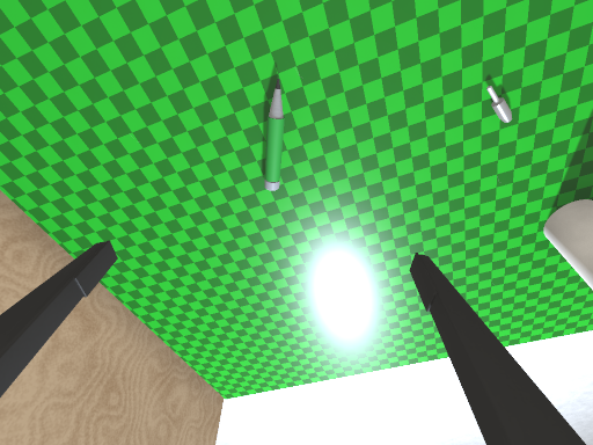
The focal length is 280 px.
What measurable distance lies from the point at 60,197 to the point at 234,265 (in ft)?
0.670

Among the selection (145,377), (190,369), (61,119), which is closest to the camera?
(61,119)

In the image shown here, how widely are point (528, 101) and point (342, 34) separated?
0.182 meters

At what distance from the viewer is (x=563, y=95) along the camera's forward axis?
257 mm

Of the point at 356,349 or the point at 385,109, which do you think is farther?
the point at 356,349

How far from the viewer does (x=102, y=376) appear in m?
0.364

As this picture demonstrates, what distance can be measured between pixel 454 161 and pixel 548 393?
8.896 feet

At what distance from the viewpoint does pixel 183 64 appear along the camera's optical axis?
0.239m

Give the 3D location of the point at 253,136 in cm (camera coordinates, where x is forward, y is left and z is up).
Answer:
(27.5, 4.2, 8.3)

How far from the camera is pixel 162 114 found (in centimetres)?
26.2

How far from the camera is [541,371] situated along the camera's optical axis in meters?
1.857

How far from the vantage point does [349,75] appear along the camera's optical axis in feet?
0.806

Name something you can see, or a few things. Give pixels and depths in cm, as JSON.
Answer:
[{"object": "marker", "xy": [275, 141], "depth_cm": 26.2}, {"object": "plug", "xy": [499, 106], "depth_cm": 25.2}]

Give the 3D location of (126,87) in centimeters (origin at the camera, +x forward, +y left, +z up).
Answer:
(24.9, 14.8, 11.8)

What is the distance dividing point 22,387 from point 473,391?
40.3 cm

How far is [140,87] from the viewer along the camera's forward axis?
0.817ft

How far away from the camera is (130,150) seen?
28.1 centimetres

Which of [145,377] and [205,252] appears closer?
[205,252]
